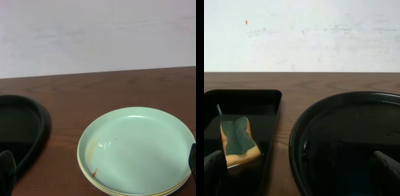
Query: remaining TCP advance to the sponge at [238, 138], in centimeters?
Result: 16.7 centimetres
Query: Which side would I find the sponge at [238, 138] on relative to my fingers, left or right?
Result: Left
